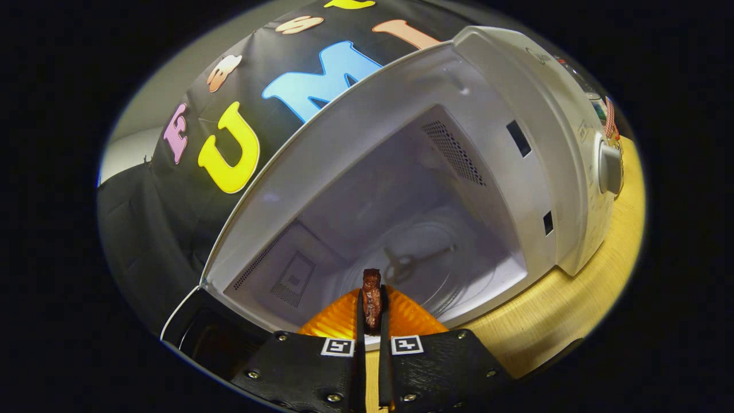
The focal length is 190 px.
Query: Answer this for the image: the orange plate at (x=339, y=321) closer to the camera than pixel (x=211, y=196)?
Result: Yes
Query: From the camera, how far is pixel (x=328, y=92)? (Unit: cm) Digits only.
Result: 40.3
Query: Determine whether pixel (x=328, y=137) or pixel (x=339, y=351) is closer to the camera.
Result: pixel (x=339, y=351)
Query: Is pixel (x=219, y=241) more than 5 centimeters from where the picture was taken?
Result: Yes
Query: Looking at this photo, is pixel (x=230, y=297) or pixel (x=410, y=267) farther from where the picture was taken?
Result: pixel (x=410, y=267)
